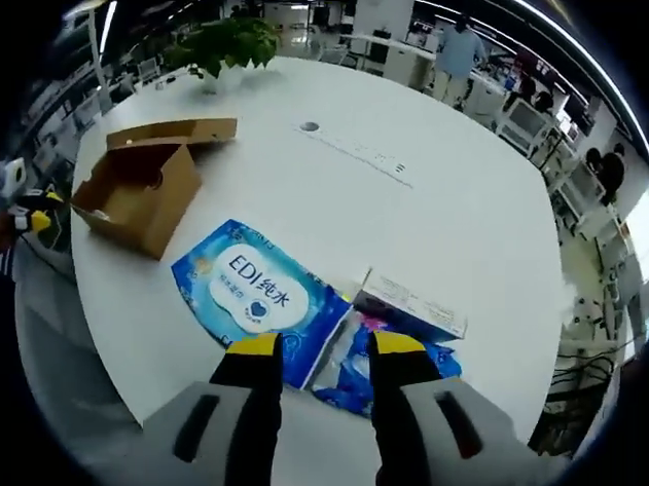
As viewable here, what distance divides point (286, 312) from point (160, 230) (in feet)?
0.71

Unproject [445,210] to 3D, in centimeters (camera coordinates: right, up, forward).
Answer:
(20.8, 5.6, 32.8)

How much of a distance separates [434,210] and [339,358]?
27.6 centimetres

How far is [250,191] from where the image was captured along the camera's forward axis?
32.0cm

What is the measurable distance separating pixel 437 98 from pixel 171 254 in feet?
9.11

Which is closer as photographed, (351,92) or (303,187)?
(303,187)

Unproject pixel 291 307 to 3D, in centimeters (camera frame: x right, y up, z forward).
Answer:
(-3.1, -6.2, 19.8)

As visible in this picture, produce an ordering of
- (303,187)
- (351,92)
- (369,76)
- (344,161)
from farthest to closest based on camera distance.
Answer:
(369,76) > (351,92) > (344,161) > (303,187)

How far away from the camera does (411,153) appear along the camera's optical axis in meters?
0.40

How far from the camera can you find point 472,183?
1.233ft

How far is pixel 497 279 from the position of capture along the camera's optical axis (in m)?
0.27

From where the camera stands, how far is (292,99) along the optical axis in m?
0.50

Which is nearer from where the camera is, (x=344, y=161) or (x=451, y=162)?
(x=344, y=161)

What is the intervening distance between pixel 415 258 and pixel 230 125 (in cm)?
39.9

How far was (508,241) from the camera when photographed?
0.30 m

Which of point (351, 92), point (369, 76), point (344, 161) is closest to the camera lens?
point (344, 161)

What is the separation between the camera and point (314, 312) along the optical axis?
0.654 ft

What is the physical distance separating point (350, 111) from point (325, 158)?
0.22 metres

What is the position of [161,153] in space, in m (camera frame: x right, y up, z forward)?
(-0.275, 0.150, 0.267)

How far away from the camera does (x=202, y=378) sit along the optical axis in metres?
0.18

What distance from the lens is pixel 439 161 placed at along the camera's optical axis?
15.66 inches

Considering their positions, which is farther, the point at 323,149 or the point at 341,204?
the point at 323,149

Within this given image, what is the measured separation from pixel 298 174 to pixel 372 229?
6.00 inches
